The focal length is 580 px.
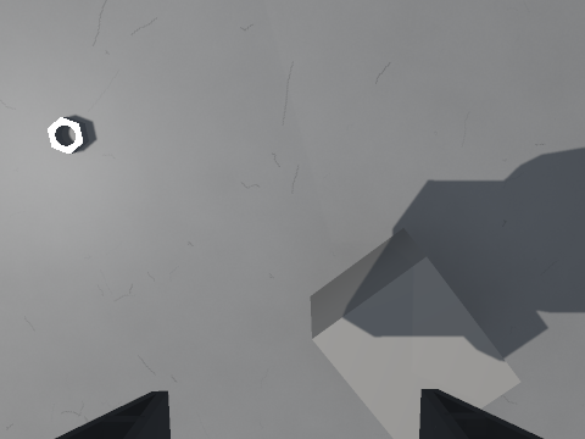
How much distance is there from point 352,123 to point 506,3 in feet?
0.247

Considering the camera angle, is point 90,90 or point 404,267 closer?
point 404,267

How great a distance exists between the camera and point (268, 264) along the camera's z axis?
0.247m

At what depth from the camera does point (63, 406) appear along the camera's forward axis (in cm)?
26.2

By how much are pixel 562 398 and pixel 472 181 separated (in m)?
0.109

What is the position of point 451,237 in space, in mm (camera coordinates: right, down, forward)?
(68, 8, 243)

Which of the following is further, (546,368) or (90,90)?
(546,368)

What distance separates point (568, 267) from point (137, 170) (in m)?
0.188

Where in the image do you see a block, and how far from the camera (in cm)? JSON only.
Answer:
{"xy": [405, 337], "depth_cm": 20.4}

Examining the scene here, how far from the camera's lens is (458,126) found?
0.234 m

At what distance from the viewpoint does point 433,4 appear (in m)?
0.225

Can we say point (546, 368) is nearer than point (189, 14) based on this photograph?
No

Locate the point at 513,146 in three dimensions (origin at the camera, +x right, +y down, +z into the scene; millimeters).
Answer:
(91, -30, 235)

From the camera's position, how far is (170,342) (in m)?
0.255

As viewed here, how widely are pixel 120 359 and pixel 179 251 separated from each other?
2.25 inches

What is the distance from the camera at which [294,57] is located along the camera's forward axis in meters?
0.230

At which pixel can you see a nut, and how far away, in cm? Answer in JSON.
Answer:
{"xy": [59, 139], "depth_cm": 23.4}

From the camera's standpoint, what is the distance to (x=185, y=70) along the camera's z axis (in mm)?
232

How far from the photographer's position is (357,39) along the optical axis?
0.748 feet
